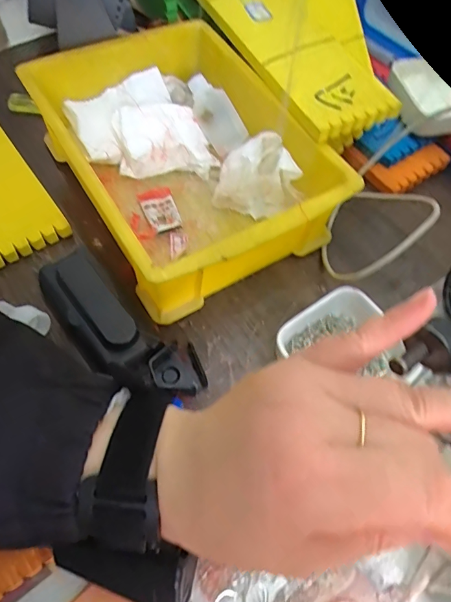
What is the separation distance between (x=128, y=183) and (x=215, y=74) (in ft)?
0.444

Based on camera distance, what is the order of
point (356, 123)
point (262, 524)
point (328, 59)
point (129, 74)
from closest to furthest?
point (262, 524), point (356, 123), point (328, 59), point (129, 74)

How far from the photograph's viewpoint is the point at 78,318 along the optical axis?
31.0 centimetres

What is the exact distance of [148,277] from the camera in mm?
266

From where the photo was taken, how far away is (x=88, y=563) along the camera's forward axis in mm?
215

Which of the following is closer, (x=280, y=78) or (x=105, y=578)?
(x=105, y=578)

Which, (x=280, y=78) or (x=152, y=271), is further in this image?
(x=280, y=78)

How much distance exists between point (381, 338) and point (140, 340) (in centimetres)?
17.7

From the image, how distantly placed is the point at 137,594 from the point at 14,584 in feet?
0.242

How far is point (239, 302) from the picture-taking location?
352 mm

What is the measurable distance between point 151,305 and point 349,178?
0.176 m

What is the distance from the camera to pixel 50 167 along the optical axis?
1.439 ft

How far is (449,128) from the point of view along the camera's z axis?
1.393 feet

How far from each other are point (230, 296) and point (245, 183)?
0.331 feet

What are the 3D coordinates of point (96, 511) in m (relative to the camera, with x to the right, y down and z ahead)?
(-0.056, 0.092, 0.188)

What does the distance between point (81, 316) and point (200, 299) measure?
8.8cm

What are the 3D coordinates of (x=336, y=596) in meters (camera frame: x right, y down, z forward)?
(0.063, 0.167, 0.245)

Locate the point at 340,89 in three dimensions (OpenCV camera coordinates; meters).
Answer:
(0.094, -0.172, 0.353)

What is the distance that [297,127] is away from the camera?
34.4 centimetres

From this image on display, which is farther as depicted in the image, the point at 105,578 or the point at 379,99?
the point at 379,99

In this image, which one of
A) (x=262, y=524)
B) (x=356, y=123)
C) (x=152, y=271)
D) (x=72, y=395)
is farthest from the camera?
(x=356, y=123)

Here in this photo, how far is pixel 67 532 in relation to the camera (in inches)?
7.71

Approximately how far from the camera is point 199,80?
0.393 m
